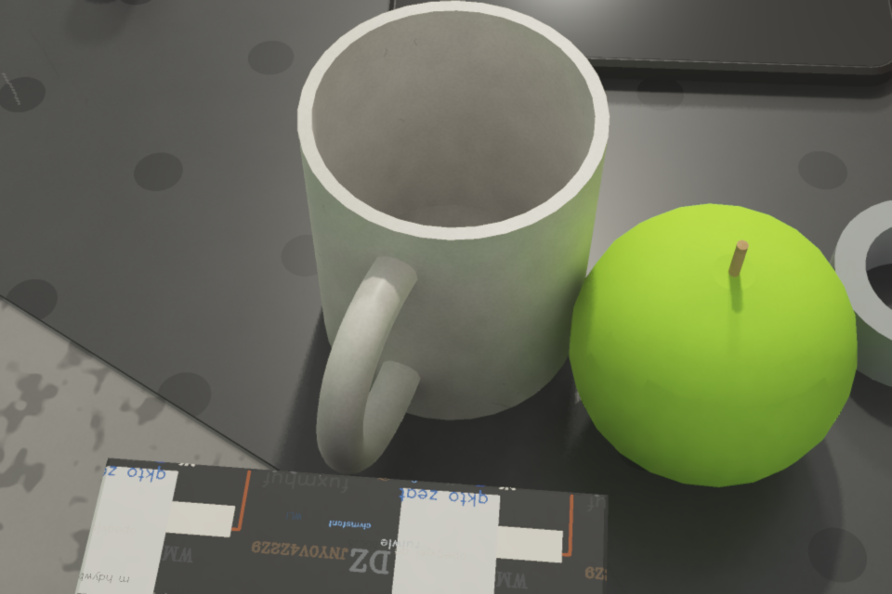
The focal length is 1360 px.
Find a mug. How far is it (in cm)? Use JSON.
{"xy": [446, 159], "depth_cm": 35.5}
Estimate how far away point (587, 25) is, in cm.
40.3
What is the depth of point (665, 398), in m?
0.29
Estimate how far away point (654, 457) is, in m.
0.30
